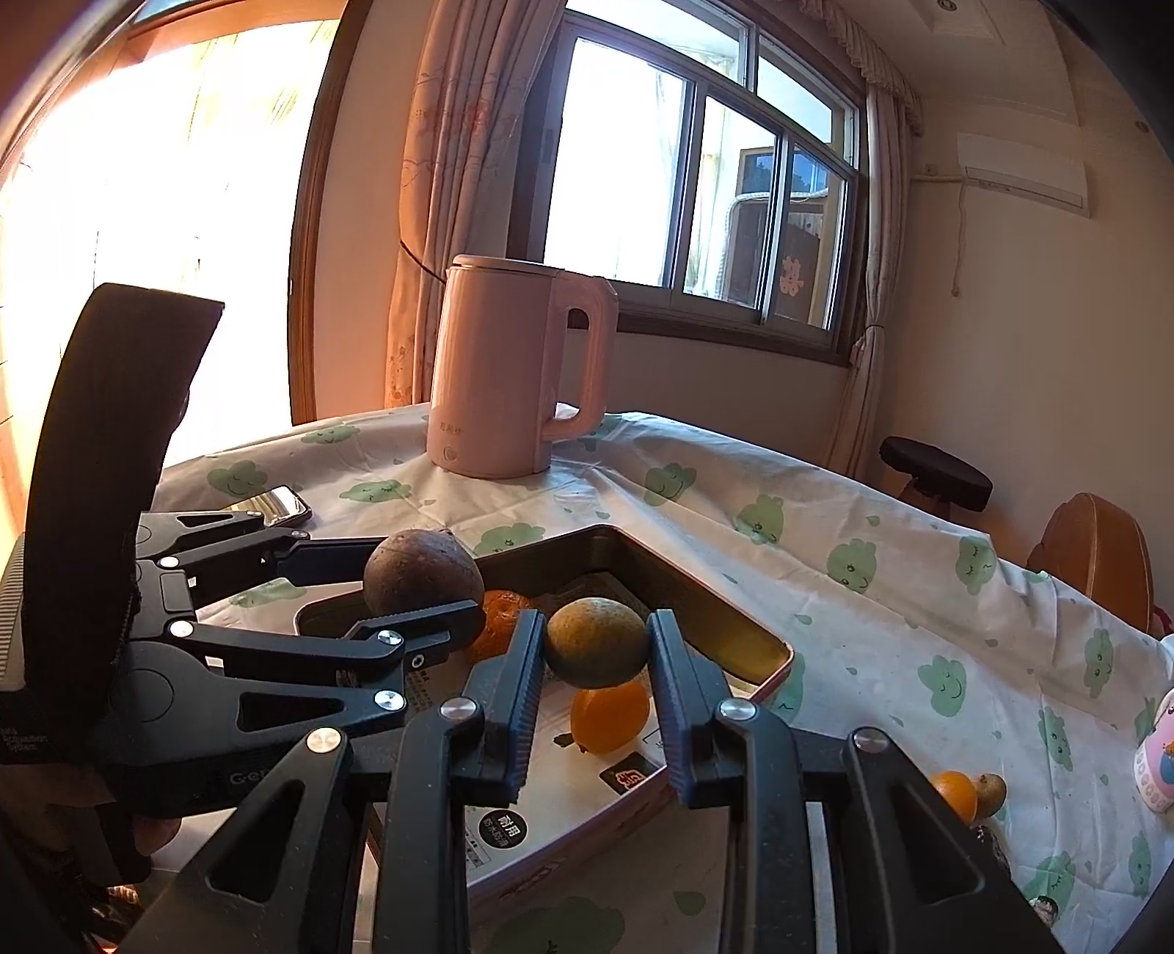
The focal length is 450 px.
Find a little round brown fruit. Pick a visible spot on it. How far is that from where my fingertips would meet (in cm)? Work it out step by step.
Where the fingertips would meet: pixel (595, 629), depth ≈ 12.9 cm
Little round brown fruit: pixel (596, 643), depth ≈ 10.5 cm
Forward = object depth − fingertip depth = 10.5 − 12.9 = -2.4 cm
Right of the fingertips ≈ 0.0 cm
Down from the fingertips ≈ -0.3 cm
Total distance = √(forward² + right² + down²) = √((-2.4)² + 0.0² + (-0.3)²) = 2.4 cm
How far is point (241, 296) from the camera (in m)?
0.743
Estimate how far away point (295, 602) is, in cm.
23.3
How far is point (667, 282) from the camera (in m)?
1.375
